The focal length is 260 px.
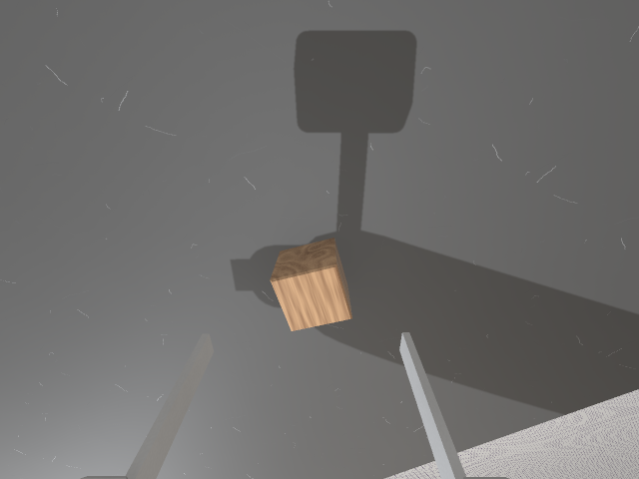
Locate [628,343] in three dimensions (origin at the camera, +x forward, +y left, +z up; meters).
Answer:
(0.232, -0.271, -0.091)

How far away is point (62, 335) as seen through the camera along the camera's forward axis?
23.9cm

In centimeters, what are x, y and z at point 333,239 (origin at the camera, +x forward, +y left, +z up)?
(19.2, -1.1, 0.0)

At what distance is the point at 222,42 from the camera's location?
0.149m

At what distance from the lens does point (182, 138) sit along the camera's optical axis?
0.557 ft

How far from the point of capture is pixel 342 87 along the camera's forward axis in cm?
15.7

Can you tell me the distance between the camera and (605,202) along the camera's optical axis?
182 millimetres

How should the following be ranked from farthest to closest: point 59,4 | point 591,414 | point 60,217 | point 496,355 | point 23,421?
1. point 591,414
2. point 23,421
3. point 496,355
4. point 60,217
5. point 59,4

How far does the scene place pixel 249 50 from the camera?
0.150 metres

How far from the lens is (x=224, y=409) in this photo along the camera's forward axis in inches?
10.91

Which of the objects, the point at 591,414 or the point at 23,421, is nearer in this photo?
the point at 23,421

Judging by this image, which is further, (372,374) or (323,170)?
(372,374)

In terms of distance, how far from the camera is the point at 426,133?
6.54 inches

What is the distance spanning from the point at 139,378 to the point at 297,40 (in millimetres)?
318

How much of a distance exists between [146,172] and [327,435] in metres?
0.312

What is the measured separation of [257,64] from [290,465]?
15.97 inches

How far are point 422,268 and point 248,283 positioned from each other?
13.9 centimetres
